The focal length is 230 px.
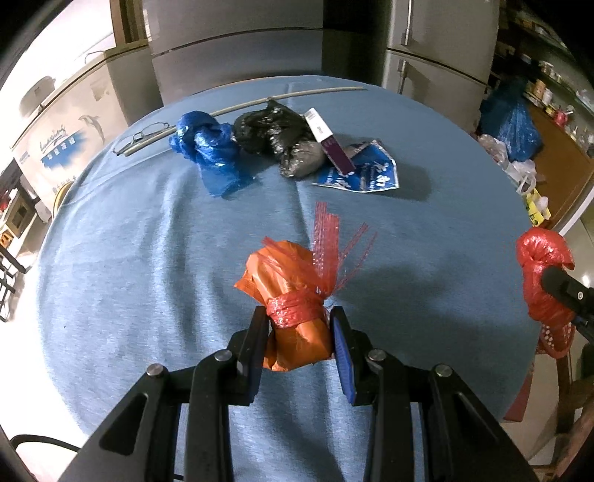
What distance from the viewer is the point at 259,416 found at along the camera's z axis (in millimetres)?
121

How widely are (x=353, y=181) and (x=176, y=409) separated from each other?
24.9 centimetres

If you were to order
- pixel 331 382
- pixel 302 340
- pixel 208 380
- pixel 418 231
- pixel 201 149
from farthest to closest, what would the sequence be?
pixel 201 149
pixel 418 231
pixel 331 382
pixel 302 340
pixel 208 380

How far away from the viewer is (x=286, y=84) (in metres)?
0.477

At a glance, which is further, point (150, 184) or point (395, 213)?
point (150, 184)

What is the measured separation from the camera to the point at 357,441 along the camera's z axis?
10.9cm

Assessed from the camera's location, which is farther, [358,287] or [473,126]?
[473,126]

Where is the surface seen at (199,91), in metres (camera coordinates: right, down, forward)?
(-0.342, -0.575, 0.597)

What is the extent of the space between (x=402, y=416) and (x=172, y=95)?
0.950 meters

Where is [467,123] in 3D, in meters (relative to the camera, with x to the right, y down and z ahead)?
(0.803, -0.617, 0.712)

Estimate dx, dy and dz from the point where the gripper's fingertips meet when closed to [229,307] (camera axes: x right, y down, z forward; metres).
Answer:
(-0.050, 0.006, 0.033)

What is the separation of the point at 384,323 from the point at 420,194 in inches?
6.41

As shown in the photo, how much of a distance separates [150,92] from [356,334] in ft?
4.153

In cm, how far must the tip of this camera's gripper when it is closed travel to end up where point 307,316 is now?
2.6

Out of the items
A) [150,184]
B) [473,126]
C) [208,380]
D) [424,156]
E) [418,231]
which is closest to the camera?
[208,380]

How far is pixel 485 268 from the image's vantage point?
17.5 cm

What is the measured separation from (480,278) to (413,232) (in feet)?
0.281

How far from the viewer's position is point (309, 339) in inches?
3.96

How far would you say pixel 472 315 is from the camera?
15.1 centimetres

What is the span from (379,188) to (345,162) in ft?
0.150

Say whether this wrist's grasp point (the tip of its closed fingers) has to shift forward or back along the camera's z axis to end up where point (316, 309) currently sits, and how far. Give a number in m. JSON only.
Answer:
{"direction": "back", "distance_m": 0.021}

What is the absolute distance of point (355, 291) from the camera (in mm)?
169

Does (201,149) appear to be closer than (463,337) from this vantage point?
No

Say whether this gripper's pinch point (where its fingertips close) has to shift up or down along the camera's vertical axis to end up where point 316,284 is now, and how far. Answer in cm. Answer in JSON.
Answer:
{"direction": "up", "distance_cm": 1.9}

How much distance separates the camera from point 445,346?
140 mm

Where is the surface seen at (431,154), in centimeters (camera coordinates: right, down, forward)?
(20.8, -15.5, 28.5)

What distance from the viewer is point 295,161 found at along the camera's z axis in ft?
0.747
